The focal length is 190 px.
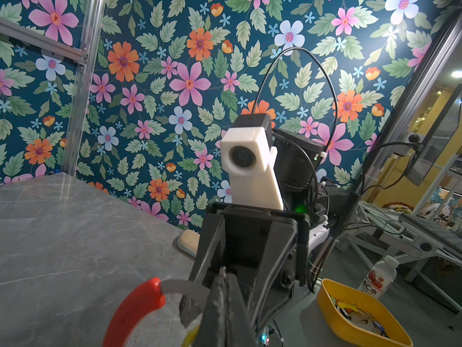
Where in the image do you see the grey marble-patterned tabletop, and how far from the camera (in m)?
[50, 240], 0.455 m

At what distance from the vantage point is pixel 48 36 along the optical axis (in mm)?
549

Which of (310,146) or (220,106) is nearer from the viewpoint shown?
(310,146)

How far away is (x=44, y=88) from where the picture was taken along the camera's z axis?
59.0 centimetres

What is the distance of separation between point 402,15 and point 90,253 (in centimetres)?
100.6

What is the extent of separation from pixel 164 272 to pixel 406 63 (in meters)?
0.868

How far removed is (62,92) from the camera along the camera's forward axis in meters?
0.647

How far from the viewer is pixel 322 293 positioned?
606 mm

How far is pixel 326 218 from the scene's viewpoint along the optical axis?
0.927 feet

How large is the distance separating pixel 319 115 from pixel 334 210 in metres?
0.319

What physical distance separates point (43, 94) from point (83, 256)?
1.628ft

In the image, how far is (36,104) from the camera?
0.581 m

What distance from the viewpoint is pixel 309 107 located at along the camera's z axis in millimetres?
627

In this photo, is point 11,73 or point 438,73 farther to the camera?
point 438,73

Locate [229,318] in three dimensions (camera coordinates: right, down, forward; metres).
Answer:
(-0.001, 0.047, 0.066)

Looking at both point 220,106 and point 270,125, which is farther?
point 220,106

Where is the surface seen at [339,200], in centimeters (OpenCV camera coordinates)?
(23.3, 5.6, 42.5)

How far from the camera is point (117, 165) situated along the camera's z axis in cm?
75.4
